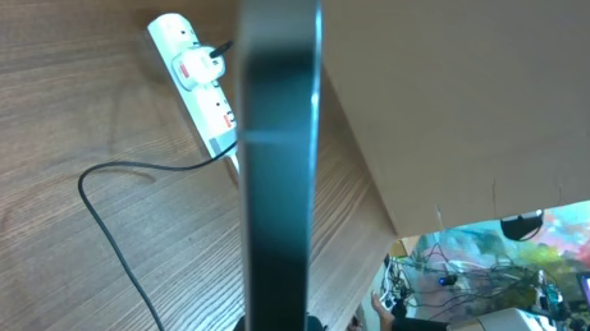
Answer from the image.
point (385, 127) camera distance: 35.1 in.
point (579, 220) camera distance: 83.3 in.
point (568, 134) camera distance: 28.8 in.
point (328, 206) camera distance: 30.7 in.
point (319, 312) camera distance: 26.7 in.
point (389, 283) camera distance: 97.7 in.
